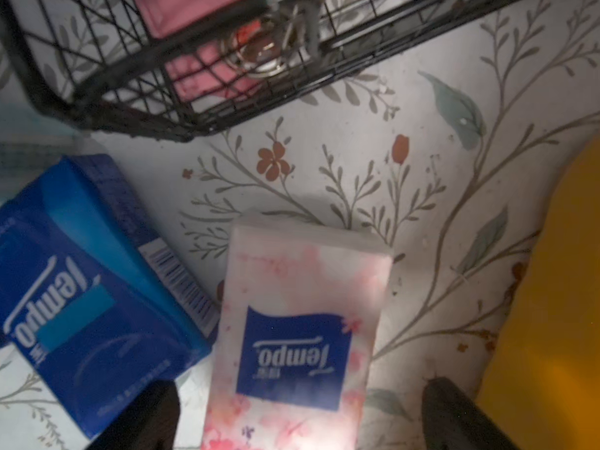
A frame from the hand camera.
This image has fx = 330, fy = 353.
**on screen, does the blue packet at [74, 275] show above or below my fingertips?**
Above

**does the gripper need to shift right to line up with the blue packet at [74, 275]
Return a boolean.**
False

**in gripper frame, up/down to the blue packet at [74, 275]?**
Up: 1.0 inches

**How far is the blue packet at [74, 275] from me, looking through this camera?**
Around 4.0 inches

